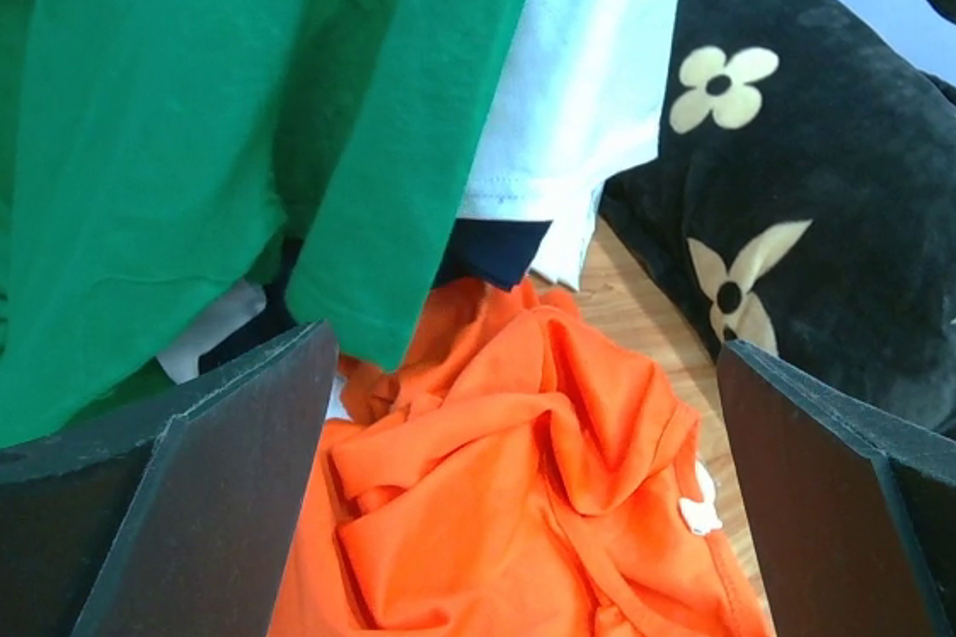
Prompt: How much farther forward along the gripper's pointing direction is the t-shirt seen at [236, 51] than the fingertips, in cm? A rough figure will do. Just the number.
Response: 11

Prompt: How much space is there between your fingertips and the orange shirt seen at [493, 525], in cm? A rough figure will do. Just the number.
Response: 16

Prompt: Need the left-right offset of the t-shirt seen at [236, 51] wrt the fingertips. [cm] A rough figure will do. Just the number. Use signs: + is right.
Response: -10

